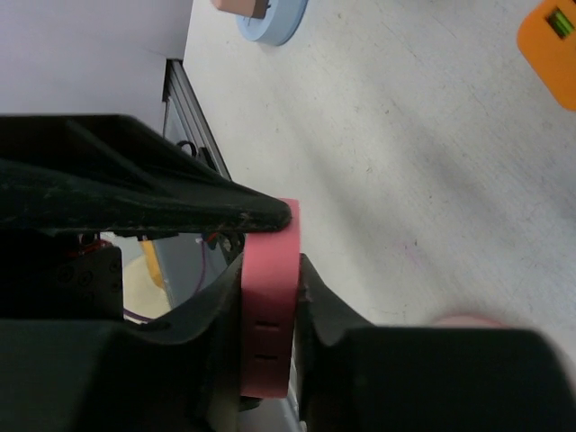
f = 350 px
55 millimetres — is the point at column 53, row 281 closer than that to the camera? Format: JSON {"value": false}
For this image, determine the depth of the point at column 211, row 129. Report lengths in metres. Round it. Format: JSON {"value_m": 0.55}
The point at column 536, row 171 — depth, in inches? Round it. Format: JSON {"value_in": 7}
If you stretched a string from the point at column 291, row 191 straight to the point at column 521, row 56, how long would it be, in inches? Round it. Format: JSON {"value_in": 9}
